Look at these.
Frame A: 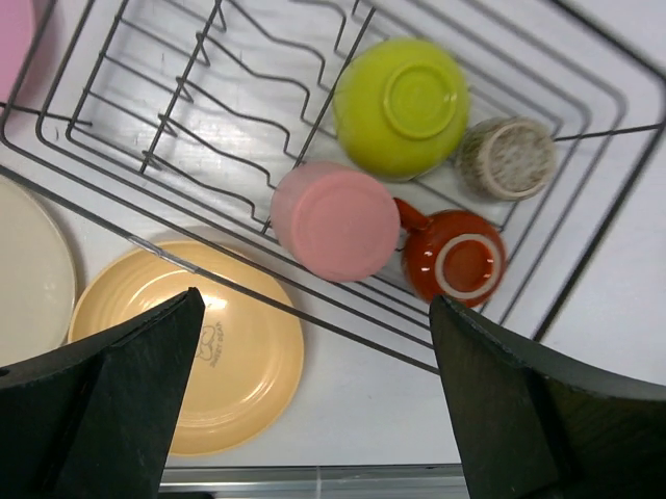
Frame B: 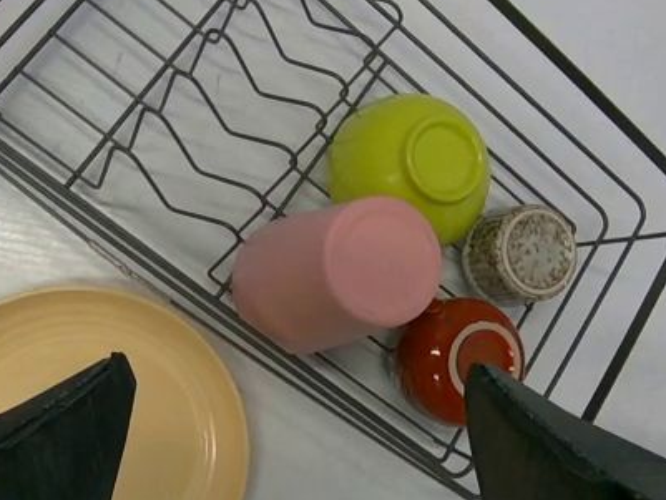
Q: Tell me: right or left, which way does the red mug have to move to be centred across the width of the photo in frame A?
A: left
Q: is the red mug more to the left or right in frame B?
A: right
